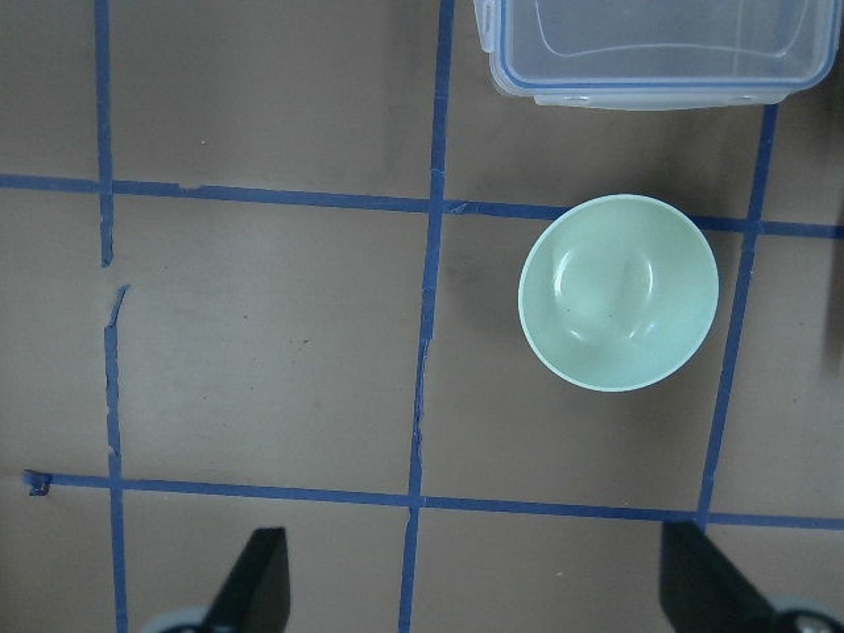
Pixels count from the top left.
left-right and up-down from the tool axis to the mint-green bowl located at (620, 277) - right: 5.3 in and up: 2.1 in
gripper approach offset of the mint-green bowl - 12.3 in
